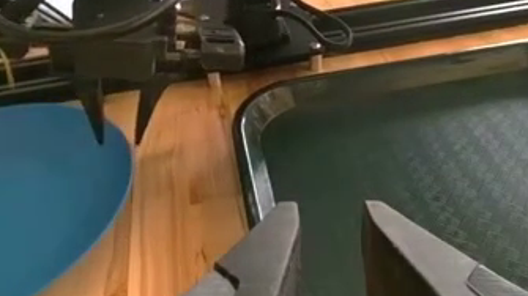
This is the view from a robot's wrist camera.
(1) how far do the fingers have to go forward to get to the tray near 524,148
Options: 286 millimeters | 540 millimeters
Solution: 286 millimeters
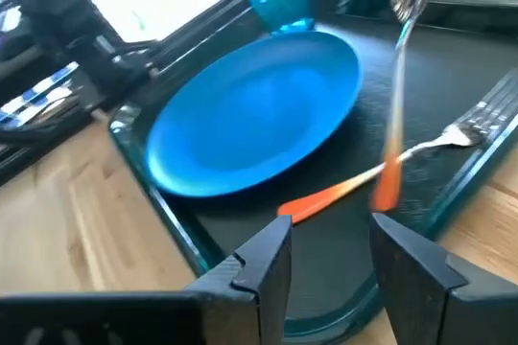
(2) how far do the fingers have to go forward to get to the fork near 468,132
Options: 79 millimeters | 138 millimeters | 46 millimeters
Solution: 138 millimeters
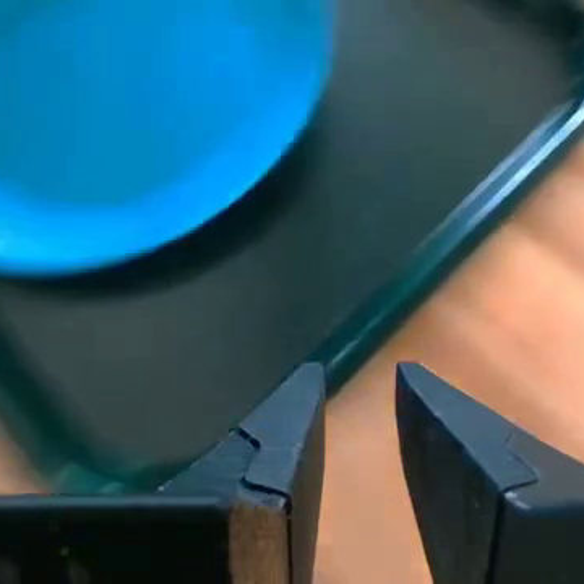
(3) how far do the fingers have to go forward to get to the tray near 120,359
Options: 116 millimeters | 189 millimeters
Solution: 116 millimeters
